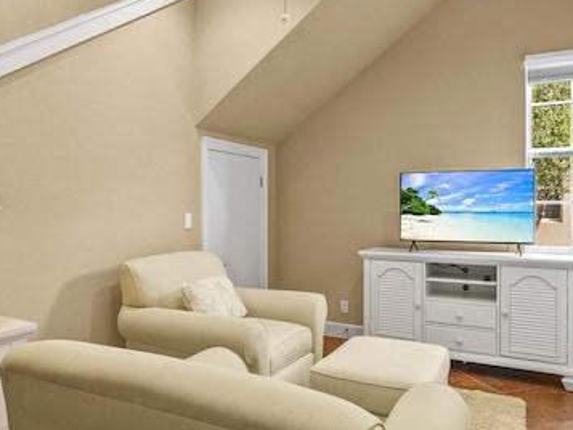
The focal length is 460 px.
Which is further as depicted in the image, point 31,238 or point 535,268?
point 535,268

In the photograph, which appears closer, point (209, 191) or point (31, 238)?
point (31, 238)

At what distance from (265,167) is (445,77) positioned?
1788 mm

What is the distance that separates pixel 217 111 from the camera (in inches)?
141

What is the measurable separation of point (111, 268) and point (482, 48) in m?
3.35

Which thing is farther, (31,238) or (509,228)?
(509,228)

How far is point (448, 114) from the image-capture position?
156 inches

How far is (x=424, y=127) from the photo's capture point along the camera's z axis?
4.04 metres

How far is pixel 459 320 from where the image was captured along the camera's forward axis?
11.2 feet

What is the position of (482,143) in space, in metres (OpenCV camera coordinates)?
(1.61, -0.58, 3.82)

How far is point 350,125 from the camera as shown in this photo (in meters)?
4.36

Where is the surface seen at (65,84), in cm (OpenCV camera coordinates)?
(-124, -73, 260)

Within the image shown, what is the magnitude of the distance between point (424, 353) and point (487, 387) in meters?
1.19

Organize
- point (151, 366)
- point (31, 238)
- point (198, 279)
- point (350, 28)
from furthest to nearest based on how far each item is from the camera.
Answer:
1. point (350, 28)
2. point (198, 279)
3. point (31, 238)
4. point (151, 366)

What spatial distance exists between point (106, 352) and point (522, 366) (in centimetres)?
311

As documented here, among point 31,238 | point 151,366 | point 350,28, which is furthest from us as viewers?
point 350,28

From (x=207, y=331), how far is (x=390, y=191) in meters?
2.41

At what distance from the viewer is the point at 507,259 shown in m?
3.25

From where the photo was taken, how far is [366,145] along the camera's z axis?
4.29 meters

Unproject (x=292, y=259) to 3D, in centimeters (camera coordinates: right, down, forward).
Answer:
(7, 45, 462)

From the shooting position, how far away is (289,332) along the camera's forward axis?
2678mm

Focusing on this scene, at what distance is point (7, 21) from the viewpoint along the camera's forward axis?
2.46m

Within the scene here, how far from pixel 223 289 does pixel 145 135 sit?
1179 mm
